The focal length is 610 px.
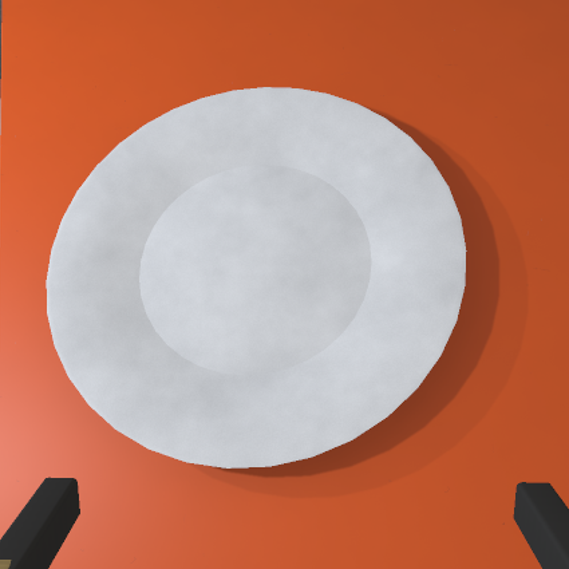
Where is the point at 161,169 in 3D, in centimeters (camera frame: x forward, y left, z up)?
(43.5, 8.9, 8.3)

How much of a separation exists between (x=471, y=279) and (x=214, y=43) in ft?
0.93

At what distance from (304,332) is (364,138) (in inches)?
5.68

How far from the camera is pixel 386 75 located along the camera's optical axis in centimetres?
46.1

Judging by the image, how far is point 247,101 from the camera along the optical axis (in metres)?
0.44

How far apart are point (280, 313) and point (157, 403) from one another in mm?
93

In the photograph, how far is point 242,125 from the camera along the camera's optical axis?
1.444ft

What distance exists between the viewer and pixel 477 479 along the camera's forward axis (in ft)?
1.10

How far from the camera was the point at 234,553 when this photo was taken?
1.095 ft

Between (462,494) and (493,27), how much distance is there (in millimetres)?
347

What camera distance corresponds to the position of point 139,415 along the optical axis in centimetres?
35.4

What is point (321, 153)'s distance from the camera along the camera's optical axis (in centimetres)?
42.7

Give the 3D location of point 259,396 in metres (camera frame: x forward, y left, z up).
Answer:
(0.360, 0.015, -0.066)

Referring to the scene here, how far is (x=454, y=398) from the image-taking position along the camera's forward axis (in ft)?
1.16
